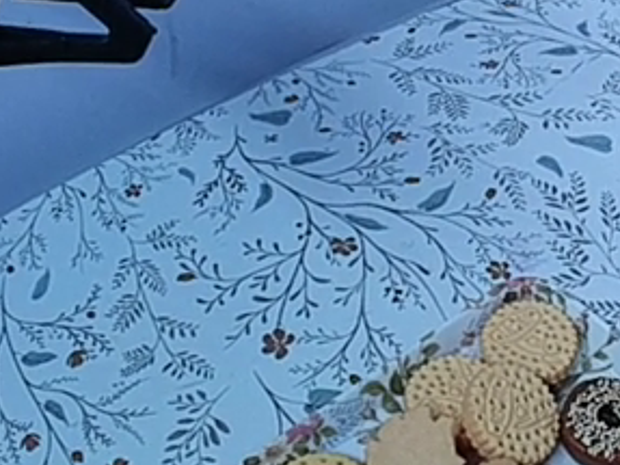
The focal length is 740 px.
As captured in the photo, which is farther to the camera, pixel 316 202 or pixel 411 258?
pixel 316 202

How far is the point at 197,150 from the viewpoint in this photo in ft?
1.707

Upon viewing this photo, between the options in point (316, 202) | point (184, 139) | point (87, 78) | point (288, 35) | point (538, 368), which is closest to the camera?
point (538, 368)

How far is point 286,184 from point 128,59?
22.3 centimetres

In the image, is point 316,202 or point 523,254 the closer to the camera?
point 523,254

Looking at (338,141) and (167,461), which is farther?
(338,141)

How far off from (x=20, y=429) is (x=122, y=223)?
159mm

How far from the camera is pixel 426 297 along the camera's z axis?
0.387 m

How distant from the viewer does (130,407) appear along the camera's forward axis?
0.364 meters

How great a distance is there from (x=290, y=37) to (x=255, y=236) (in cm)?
27.7

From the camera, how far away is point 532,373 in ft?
1.062

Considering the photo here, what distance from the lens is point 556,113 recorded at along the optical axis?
48.8 cm

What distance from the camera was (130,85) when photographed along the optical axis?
0.593m

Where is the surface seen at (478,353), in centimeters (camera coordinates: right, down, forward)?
(8.3, 5.8, 35.0)

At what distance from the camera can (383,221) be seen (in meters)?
0.435

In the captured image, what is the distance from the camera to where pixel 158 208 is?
1.574 ft

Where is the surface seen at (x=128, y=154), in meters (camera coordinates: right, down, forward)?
(-0.133, -0.059, 0.533)

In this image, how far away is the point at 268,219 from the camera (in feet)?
1.484

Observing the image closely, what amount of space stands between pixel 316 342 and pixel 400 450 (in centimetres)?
8.9

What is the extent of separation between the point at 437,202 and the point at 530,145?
0.082 m

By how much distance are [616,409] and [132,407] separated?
237 mm

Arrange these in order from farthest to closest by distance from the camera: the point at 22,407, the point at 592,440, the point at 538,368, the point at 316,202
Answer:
1. the point at 316,202
2. the point at 22,407
3. the point at 538,368
4. the point at 592,440

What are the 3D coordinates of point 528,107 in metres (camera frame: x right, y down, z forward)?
(0.152, -0.089, 0.496)
